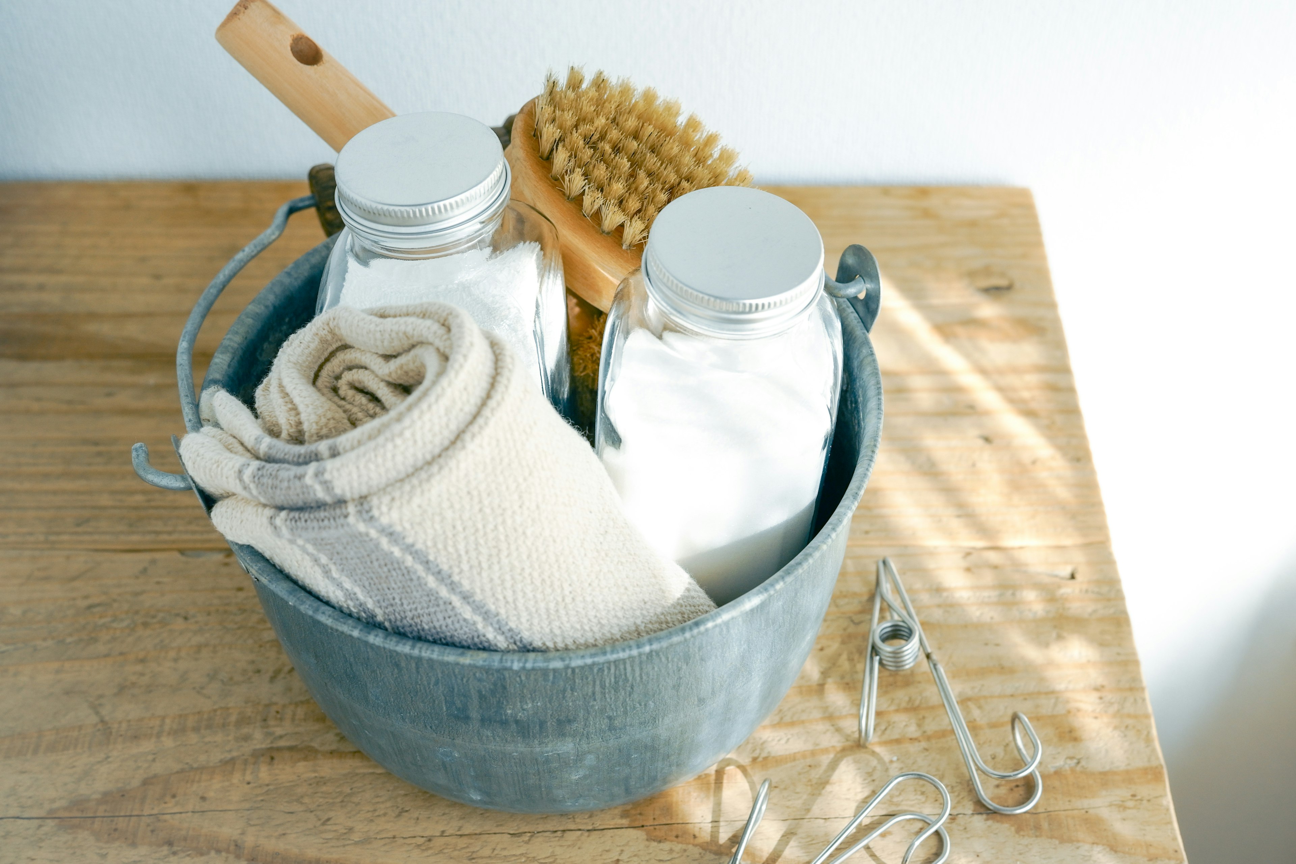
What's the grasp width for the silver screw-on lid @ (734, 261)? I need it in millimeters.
59 millimetres.

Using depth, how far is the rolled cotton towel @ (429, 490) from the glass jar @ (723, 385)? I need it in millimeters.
120 millimetres.

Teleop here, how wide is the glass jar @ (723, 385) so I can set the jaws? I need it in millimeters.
84 millimetres.

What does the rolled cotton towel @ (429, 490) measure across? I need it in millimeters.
94 millimetres.

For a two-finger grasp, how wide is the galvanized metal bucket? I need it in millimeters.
234 millimetres.

